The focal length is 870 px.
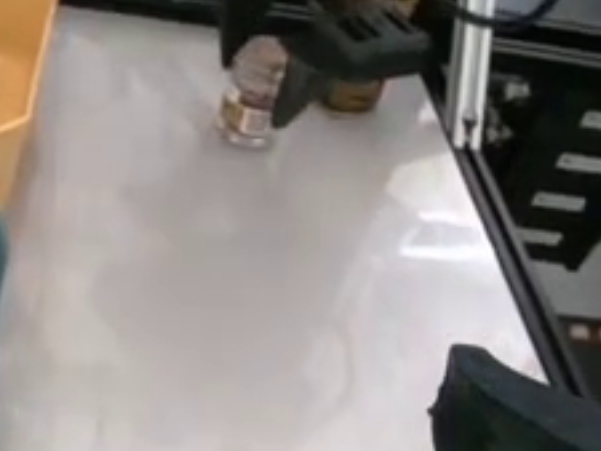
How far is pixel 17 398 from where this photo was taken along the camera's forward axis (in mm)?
360

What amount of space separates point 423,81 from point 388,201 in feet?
0.528

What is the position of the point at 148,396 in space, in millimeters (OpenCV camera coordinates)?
(-69, 77, 384)

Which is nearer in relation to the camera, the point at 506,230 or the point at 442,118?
the point at 506,230

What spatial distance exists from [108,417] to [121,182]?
0.164 m

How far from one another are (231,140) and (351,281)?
127mm

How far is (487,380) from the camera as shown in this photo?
99mm

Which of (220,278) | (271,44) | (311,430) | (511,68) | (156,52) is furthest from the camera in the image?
(511,68)

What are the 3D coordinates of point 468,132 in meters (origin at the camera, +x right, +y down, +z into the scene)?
(0.110, -0.063, 0.624)

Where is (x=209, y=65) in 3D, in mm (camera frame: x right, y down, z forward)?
(-66, -113, 613)

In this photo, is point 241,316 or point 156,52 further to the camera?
point 156,52

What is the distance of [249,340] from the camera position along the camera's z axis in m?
0.429

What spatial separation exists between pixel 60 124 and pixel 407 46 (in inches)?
8.28

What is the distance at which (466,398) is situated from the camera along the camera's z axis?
3.99 inches

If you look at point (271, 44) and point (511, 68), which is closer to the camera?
point (271, 44)

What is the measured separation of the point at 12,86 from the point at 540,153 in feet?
1.452

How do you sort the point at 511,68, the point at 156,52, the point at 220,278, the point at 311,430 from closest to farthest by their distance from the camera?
the point at 311,430 → the point at 220,278 → the point at 156,52 → the point at 511,68

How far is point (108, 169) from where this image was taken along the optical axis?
0.495 meters

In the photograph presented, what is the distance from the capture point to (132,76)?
22.60 inches

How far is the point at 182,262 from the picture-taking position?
455 mm

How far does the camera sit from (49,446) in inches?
13.72

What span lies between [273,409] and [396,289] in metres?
0.119

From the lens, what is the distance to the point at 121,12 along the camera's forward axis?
2.079 ft
